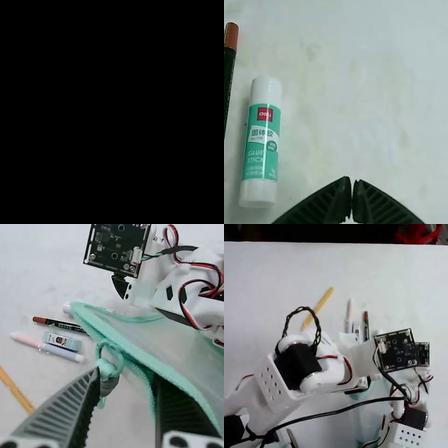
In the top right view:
| the white glue stick @ (261, 141) est. width (centimetres) | 2.0 |
| physical length of the white glue stick @ (261, 141) (centimetres) | 8.5 |
